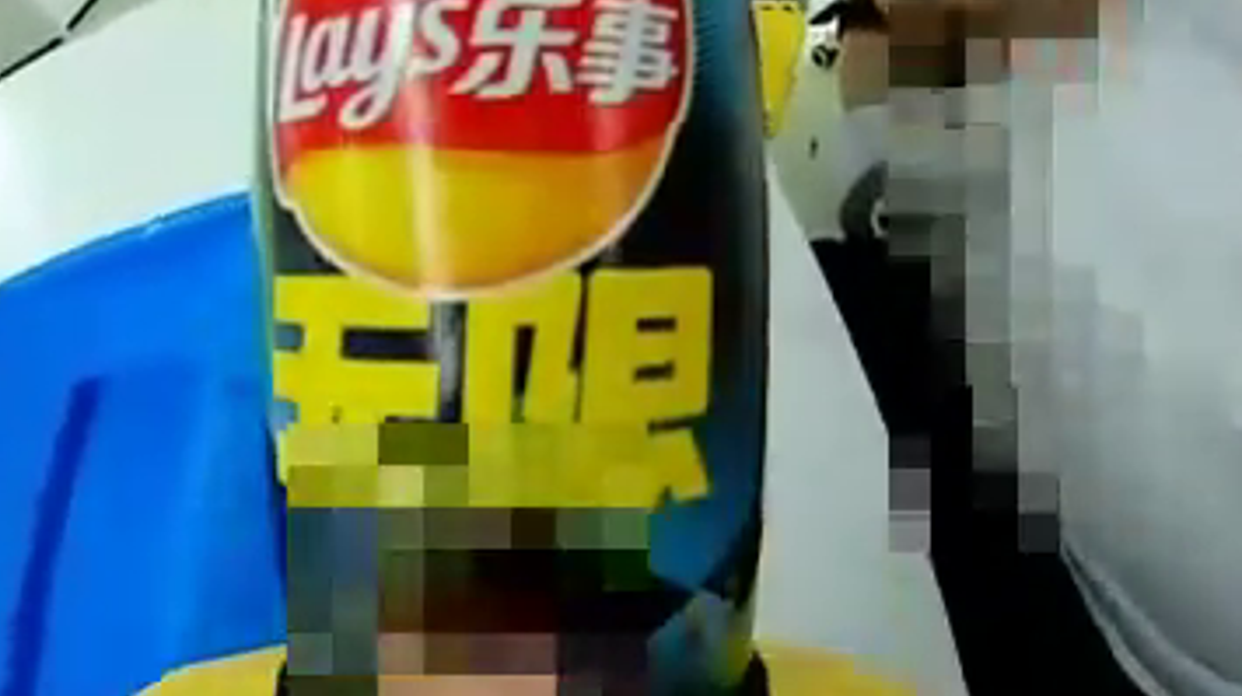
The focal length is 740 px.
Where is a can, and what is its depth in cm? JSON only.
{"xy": [509, 169], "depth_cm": 6.7}
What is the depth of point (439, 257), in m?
0.068
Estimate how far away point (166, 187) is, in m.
0.428
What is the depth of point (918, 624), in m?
0.175
